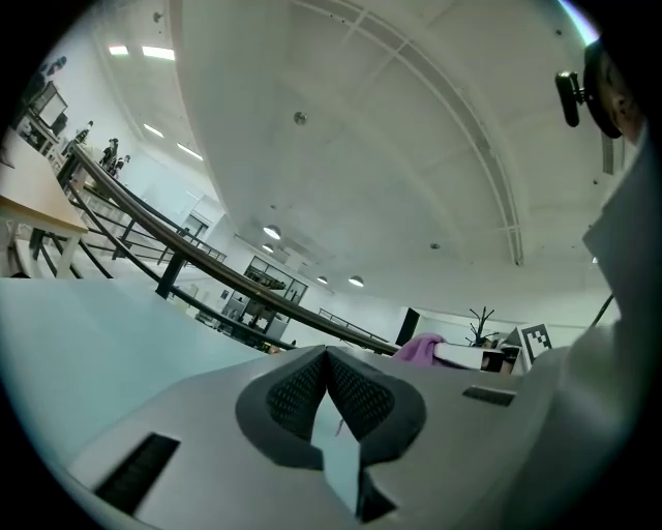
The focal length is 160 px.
> So how far away from us is the point at column 428, row 181 in this picture?
2.14 metres
> What's the z-distance of the point at column 351, row 221 from the camera?
3.63 metres
> Which is nearer to the camera, would you say: the point at column 199, row 193 or the point at column 383, row 152?
The point at column 383, row 152
> Measure how much further back the point at column 345, row 146 is relative to the point at column 260, row 355.
1.66 metres
> Please tell me the depth of the point at column 438, row 321 as seen from the camera.
4.38 metres
> If you measured straight from the point at column 438, row 321 to the point at column 260, row 355 with a ruler, what would you get?
5.59 metres
